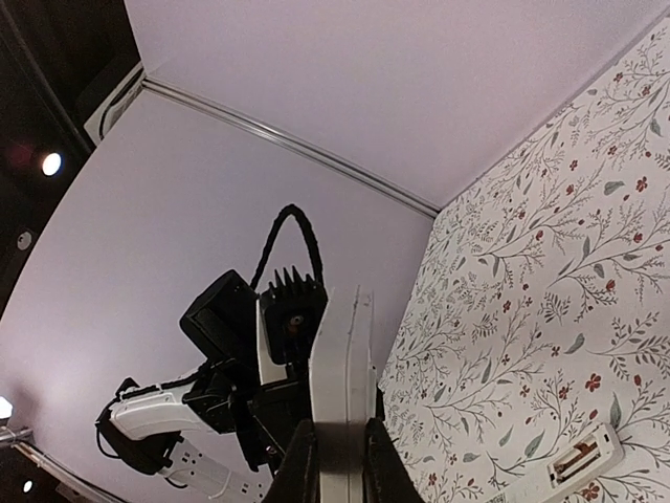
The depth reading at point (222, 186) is 87cm.
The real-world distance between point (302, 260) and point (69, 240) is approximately 61cm.
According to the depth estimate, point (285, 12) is 56cm from the camera.
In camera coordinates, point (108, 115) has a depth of 207cm.
